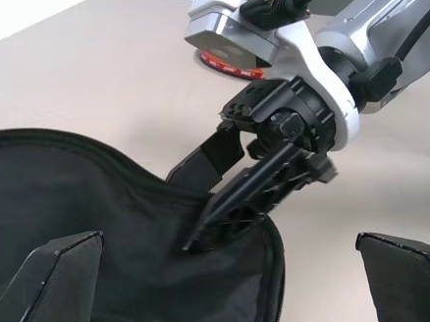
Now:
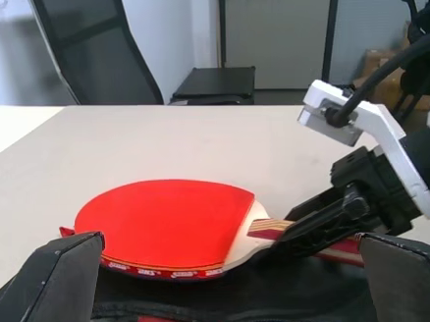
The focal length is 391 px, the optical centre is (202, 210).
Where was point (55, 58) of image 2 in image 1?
out of view
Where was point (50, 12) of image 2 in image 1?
out of view
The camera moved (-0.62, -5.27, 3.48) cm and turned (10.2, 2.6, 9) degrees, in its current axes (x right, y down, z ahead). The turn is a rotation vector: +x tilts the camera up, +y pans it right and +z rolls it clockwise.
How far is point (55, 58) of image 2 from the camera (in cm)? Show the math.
Match in image 1: out of view, so can't triangulate
Estimated depth ≈ 93.8 cm
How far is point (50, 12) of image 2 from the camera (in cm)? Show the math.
Match in image 1: out of view, so can't triangulate
Estimated depth ≈ 92.8 cm
